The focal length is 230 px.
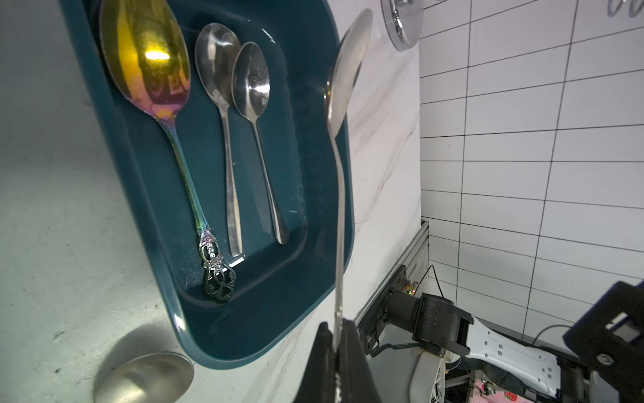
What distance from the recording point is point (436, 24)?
0.502 meters

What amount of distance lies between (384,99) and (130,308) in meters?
0.414

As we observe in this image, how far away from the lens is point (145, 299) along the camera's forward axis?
155mm

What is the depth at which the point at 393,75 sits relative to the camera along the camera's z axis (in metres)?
0.419

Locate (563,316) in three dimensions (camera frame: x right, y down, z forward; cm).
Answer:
(57.2, 26.6, 56.2)

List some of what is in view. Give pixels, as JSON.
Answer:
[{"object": "silver spoon", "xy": [343, 104]}]

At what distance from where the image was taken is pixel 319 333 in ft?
0.260

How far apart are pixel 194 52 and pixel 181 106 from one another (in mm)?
41

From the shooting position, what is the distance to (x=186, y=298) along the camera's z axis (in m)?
0.171

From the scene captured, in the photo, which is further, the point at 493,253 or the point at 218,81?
the point at 493,253

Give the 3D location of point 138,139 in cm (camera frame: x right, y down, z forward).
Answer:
(-12.1, -3.6, 14.0)

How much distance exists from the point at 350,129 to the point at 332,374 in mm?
303

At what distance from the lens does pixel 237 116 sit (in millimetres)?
188

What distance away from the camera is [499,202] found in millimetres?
560

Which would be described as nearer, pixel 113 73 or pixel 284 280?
pixel 113 73

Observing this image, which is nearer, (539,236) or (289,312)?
(289,312)

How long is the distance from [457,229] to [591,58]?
41.2 centimetres

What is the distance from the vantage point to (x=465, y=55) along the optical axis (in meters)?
0.496
